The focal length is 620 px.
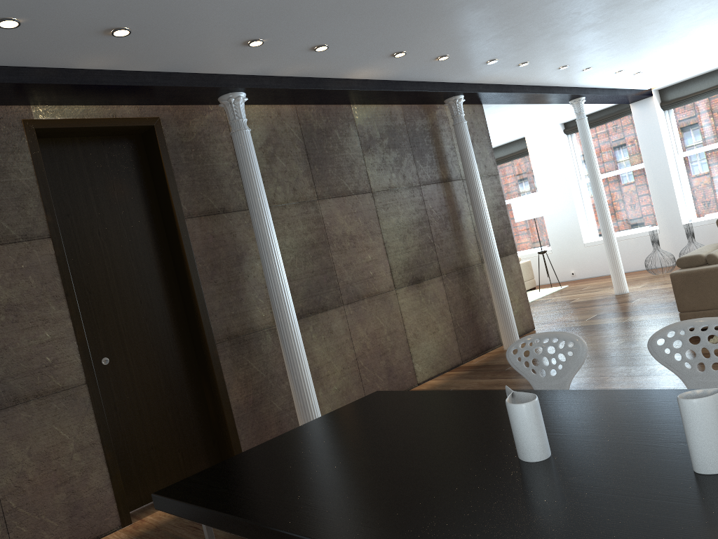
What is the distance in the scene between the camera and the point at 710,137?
10.3 m

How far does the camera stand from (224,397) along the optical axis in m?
4.82

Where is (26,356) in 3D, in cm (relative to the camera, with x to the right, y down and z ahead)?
(-211, 55, 395)

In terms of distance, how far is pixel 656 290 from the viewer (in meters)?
8.63

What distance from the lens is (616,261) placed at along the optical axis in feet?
29.5

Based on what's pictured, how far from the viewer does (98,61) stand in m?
3.96

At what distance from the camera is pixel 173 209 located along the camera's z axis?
15.7 ft

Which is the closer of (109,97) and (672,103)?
(109,97)

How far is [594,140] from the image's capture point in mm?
11687

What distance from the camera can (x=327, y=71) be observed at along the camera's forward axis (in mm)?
5299

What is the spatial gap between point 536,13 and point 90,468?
4.79 m

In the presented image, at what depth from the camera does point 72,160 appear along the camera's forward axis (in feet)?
14.9

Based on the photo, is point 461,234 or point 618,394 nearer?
point 618,394

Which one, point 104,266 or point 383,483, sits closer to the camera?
point 383,483

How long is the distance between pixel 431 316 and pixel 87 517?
3.74 m

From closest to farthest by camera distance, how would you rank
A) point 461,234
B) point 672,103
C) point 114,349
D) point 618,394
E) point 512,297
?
point 618,394 < point 114,349 < point 461,234 < point 512,297 < point 672,103

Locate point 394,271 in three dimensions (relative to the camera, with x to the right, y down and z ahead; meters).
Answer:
(0.36, 0.02, 6.29)

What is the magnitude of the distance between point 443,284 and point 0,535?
456 cm

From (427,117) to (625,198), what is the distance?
6.06 metres

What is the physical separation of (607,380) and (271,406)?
2696 mm

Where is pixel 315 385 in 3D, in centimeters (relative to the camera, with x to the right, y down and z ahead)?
(-38, 101, 542)

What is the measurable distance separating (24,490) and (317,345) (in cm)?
248

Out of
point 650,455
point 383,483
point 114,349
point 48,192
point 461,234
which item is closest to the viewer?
point 650,455
